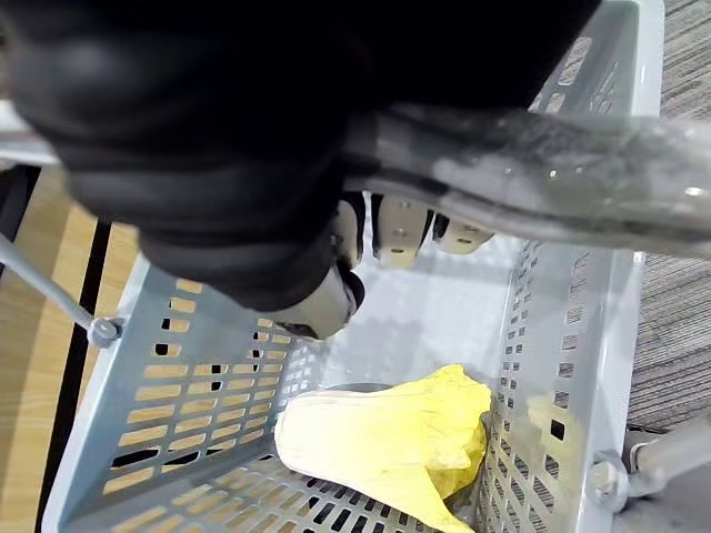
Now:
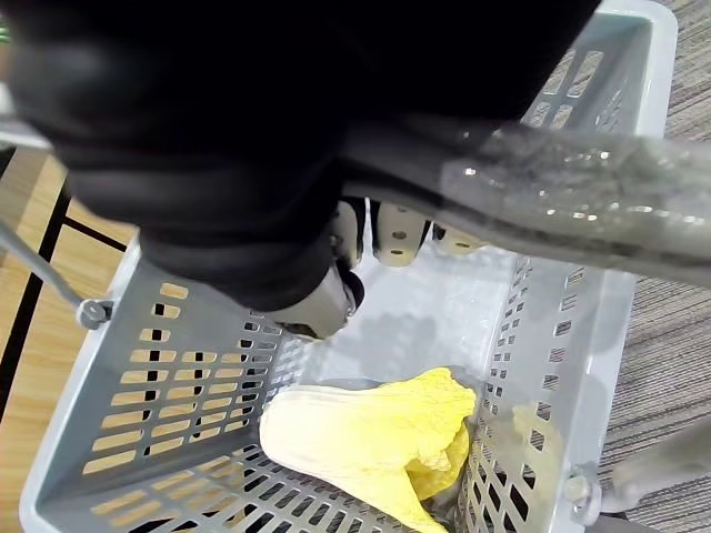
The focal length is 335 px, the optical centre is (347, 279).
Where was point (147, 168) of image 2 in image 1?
on the gripper
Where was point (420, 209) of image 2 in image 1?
on the gripper
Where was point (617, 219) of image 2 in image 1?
moved
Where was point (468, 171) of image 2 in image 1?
moved
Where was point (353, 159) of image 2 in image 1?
on the gripper
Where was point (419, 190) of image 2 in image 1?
on the gripper
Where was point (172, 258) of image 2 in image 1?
on the gripper
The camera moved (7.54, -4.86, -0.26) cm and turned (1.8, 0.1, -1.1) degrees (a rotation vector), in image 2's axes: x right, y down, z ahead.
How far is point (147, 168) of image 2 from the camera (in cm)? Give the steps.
Same point in image 1: it moves with the camera, so can't triangulate
Estimated depth ≈ 4.8 cm
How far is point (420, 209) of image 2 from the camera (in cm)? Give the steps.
Same point in image 1: it moves with the camera, so can't triangulate
Estimated depth ≈ 6.2 cm
